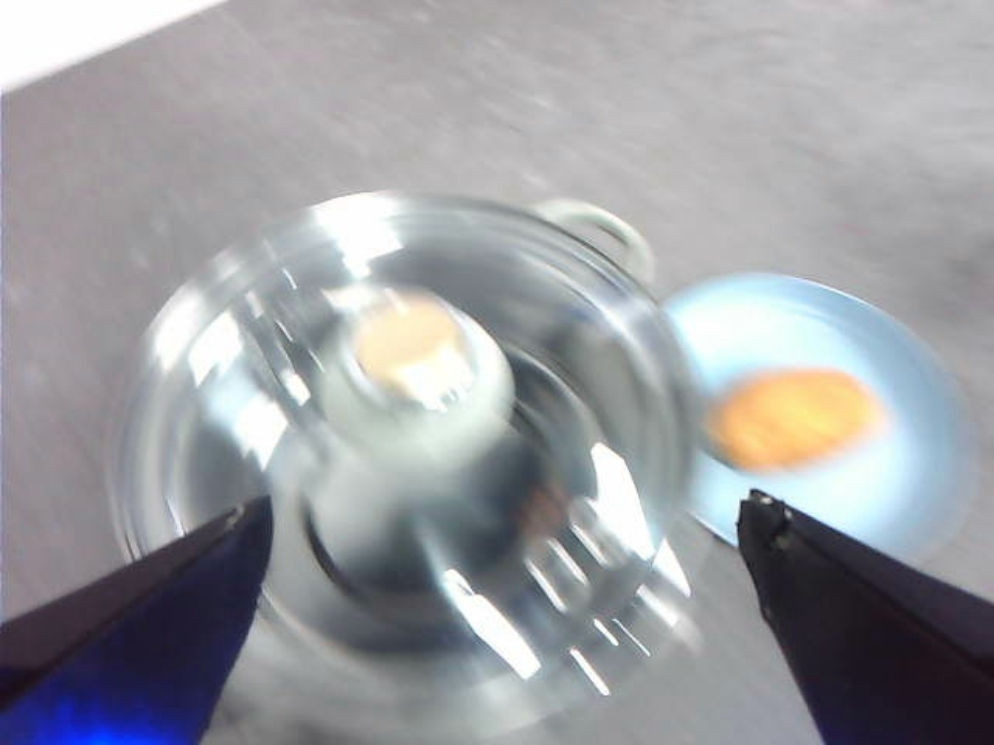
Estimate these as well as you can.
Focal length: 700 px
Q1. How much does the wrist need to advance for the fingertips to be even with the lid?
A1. about 7.6in

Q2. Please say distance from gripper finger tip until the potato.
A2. about 12.9in

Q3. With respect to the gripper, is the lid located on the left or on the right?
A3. left

